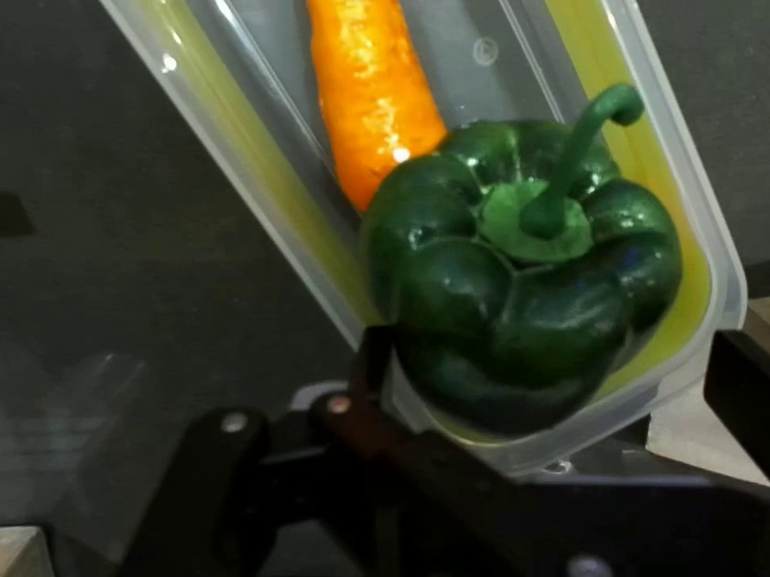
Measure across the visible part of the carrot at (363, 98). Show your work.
Physical span ≈ 3.4 cm
Endpoints: (321, 109), (427, 83)
Span in pixels = √((427 − 321)² + (109 − 83)²) = 109 px
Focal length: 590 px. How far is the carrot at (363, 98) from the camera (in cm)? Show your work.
Distance from the camera = focal length × physical span / span in pixels = 590 × 3.4 / 109 = 18.4 cm
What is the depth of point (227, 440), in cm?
10.1
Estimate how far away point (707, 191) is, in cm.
23.8
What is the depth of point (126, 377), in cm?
24.7
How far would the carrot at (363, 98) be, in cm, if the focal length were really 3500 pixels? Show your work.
Distance from the camera = focal length × physical span / span in pixels = 3500 × 3.4 / 109 = 109.2 cm
